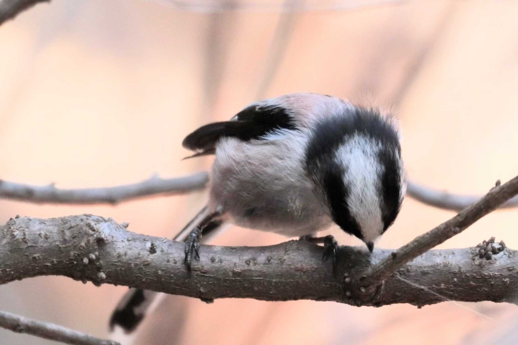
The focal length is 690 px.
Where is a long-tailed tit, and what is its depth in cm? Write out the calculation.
Position in the image: (295, 176)
Edge pixels: (110, 320), (396, 134)
Span in the image = √((396 − 110)² + (320 − 134)²) = 341 px
Actual span ≈ 8.8 cm
Depth = focal length × actual span ÷ span in the image = 690 × 8.8 ÷ 341 = 17.8 cm
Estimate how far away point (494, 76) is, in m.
0.25
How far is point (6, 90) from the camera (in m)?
0.26
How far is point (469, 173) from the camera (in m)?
0.25
